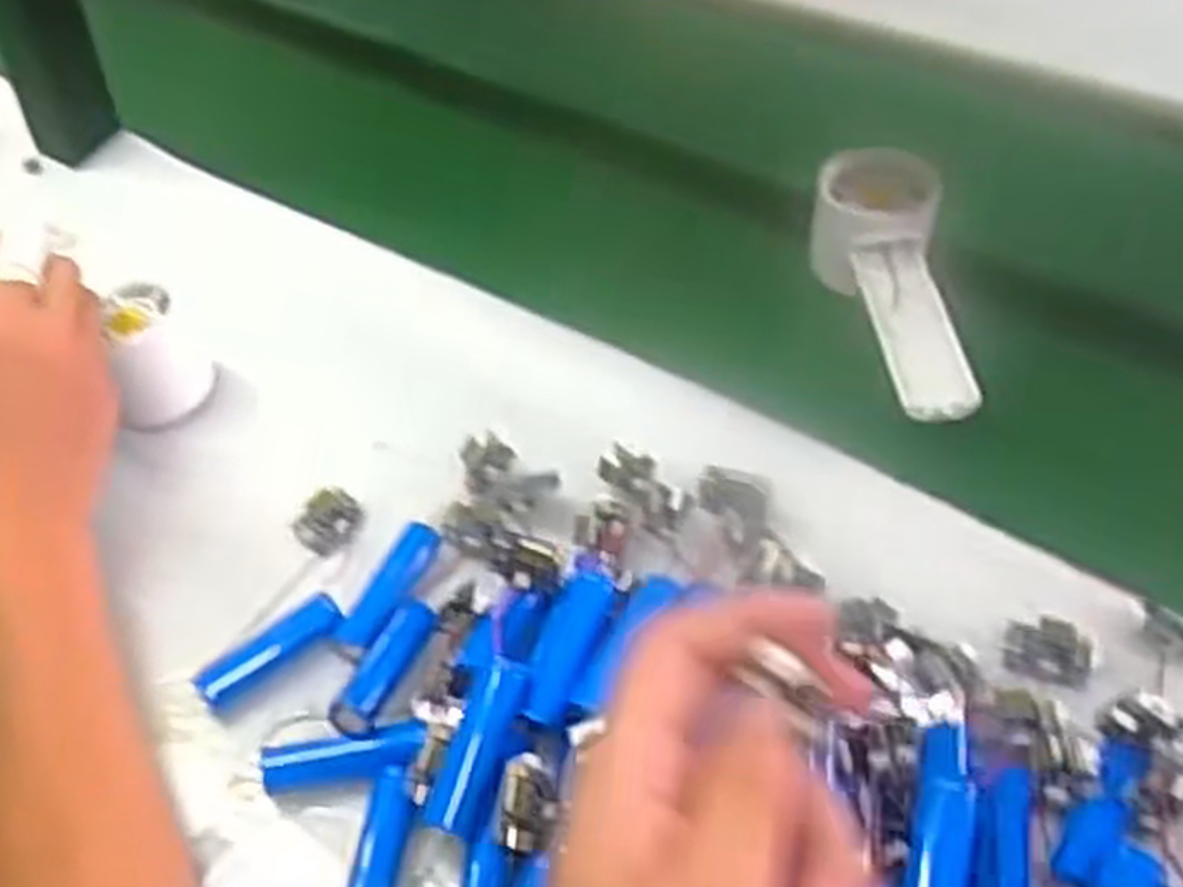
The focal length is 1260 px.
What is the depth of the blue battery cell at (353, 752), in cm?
48.4
